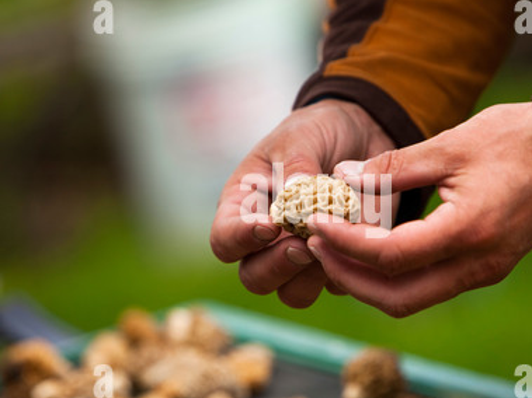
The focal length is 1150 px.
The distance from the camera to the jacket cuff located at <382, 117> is 68 cm.
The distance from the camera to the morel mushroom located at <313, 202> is 59 cm.
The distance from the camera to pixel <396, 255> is 54 cm.
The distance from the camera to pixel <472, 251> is 55 cm.
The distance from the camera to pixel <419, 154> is 56 cm.
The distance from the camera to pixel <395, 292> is 56 cm.
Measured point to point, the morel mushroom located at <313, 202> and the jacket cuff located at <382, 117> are 11 cm apart.
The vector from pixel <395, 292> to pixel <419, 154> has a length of 7 cm.
